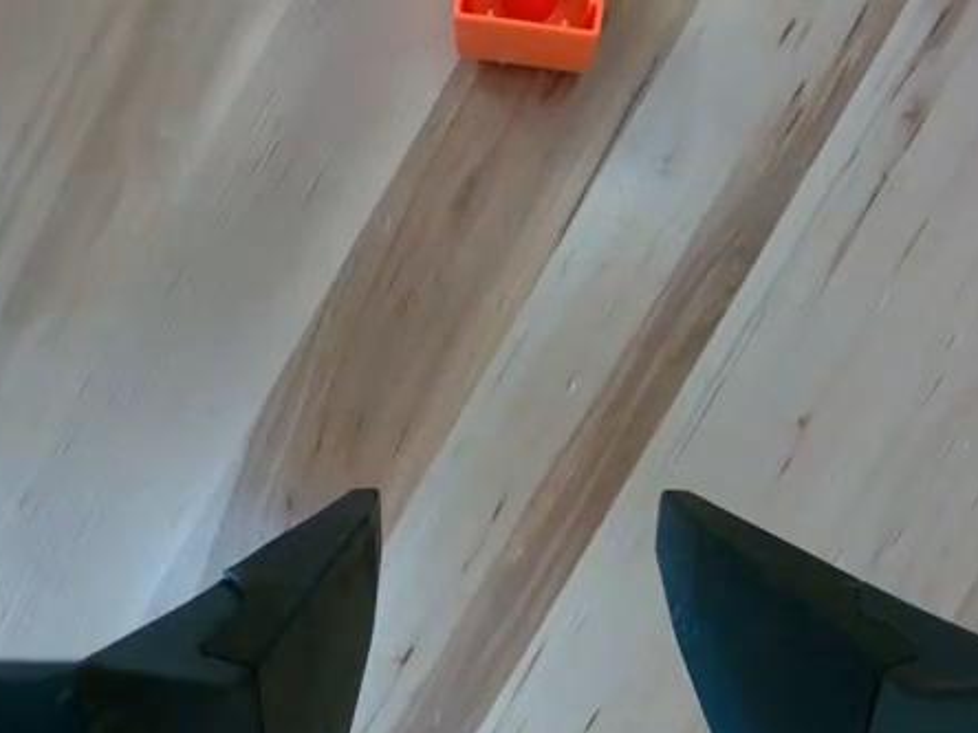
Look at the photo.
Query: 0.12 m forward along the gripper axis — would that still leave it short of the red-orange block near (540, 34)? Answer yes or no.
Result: No.
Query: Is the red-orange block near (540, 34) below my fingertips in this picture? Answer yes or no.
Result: No.
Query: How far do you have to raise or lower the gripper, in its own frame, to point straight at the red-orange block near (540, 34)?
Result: Up by 0.078 m.
